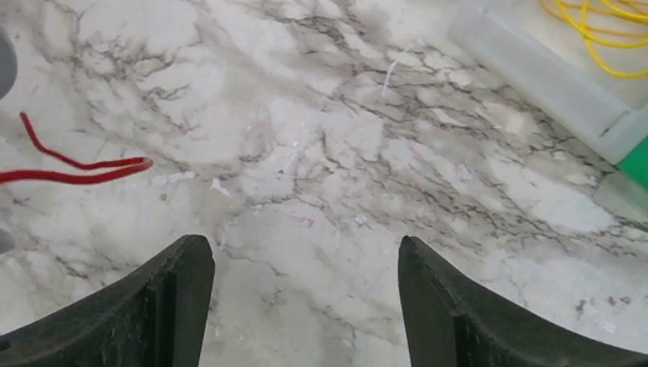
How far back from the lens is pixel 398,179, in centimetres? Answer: 33.0
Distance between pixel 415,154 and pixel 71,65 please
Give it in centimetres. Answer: 27.1
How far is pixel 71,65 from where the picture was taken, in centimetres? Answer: 40.3
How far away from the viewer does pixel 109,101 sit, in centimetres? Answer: 38.8
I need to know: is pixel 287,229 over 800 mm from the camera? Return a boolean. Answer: False
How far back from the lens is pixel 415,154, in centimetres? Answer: 33.1
